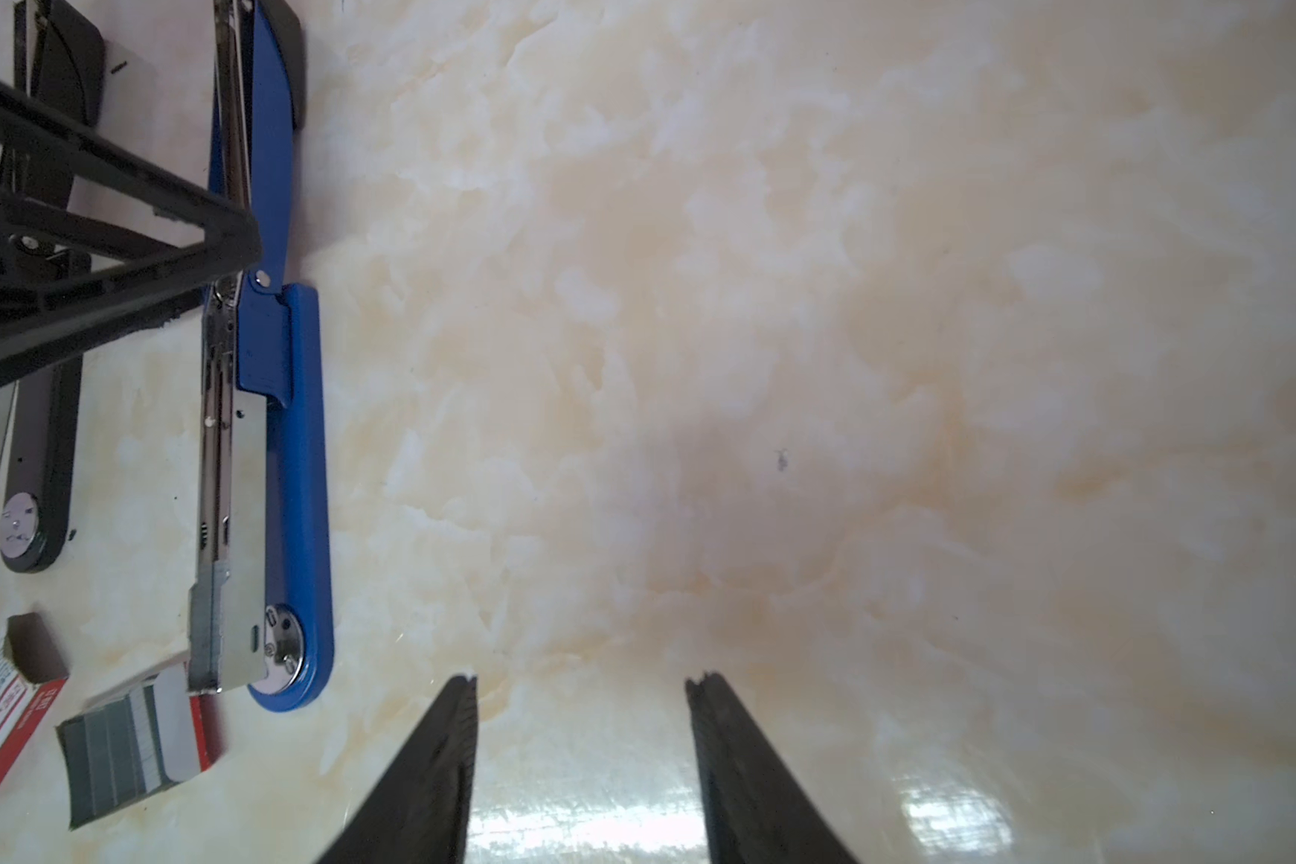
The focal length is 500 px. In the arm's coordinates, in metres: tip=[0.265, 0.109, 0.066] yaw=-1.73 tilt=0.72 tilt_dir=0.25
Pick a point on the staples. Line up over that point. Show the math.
Staples: pixel (126, 743)
Going straight down, the gripper lands at: (642, 634)
Offset right in the image ≈ -0.204 m
Offset up in the image ≈ -0.048 m
Image right, in the arm's axes = (cos(yaw), sin(yaw)) = (cos(-1.73), sin(-1.73)) = (-0.159, -0.987)
Image up, in the arm's axes = (-sin(yaw), cos(yaw)) = (0.987, -0.159)
Move = offset right × image right + offset up × image up = -0.204 × (-0.159, -0.987) + (-0.048) × (0.987, -0.159) = (-0.015, 0.209) m
Goal = tip + move = (0.265, 0.109) + (-0.015, 0.209) = (0.250, 0.318) m
Length of the move = √((-0.015)² + 0.209²) = 0.210 m
Lined up before the move (within 0.02 m)? 0.210 ≥ 0.02, so no
